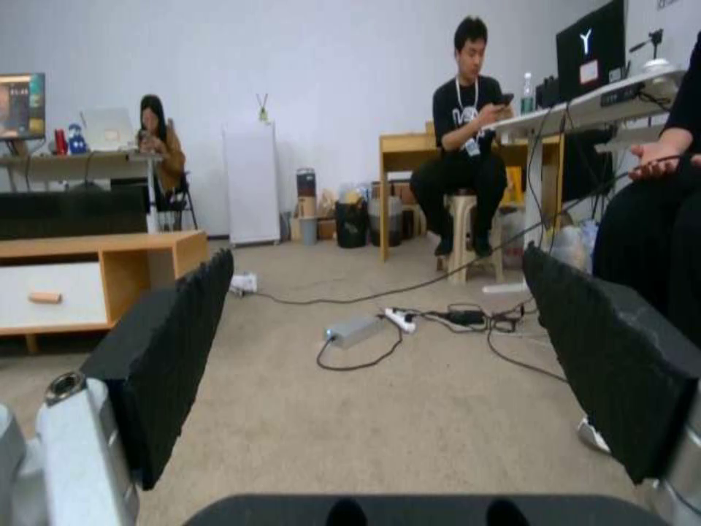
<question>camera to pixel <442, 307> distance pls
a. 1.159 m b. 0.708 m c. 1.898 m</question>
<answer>c</answer>
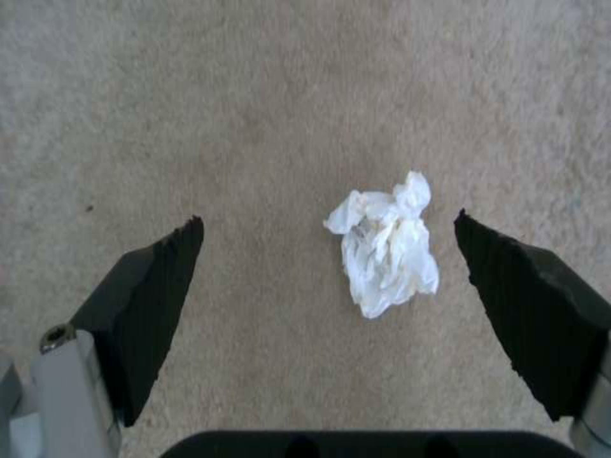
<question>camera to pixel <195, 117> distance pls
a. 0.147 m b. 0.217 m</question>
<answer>b</answer>
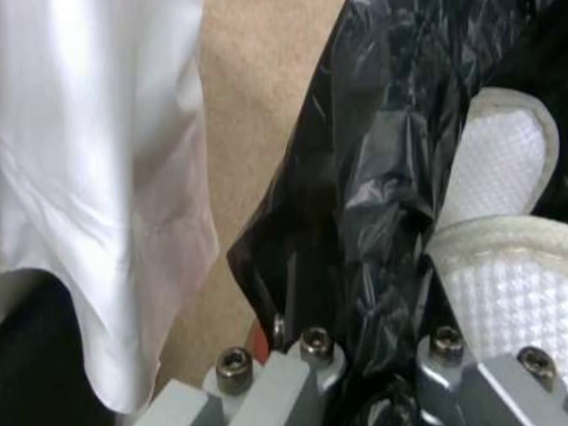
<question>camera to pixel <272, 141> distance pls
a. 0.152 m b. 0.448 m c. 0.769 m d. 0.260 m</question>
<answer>c</answer>
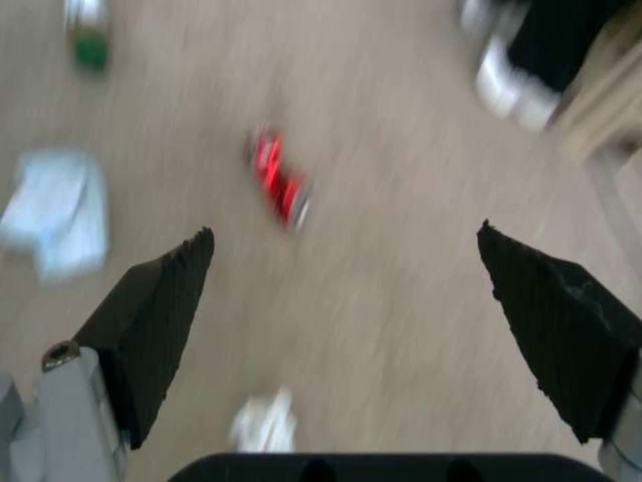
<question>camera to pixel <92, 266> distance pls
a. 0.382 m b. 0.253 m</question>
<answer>a</answer>
